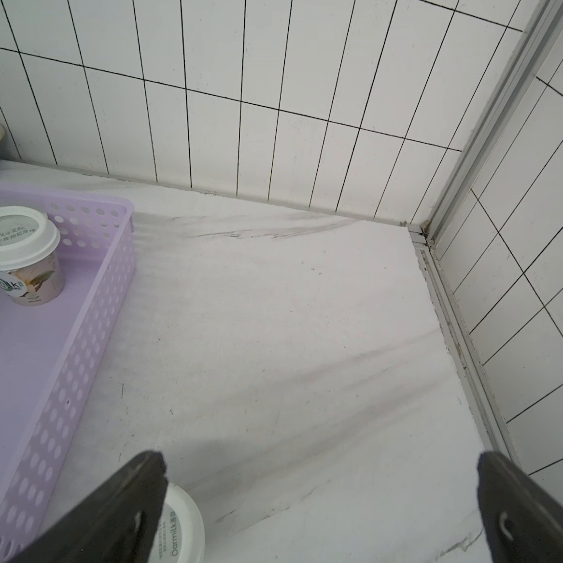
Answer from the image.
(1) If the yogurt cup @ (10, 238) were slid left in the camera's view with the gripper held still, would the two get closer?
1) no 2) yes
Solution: 1
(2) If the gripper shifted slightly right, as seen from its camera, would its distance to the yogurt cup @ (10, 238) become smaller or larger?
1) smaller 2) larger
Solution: 2
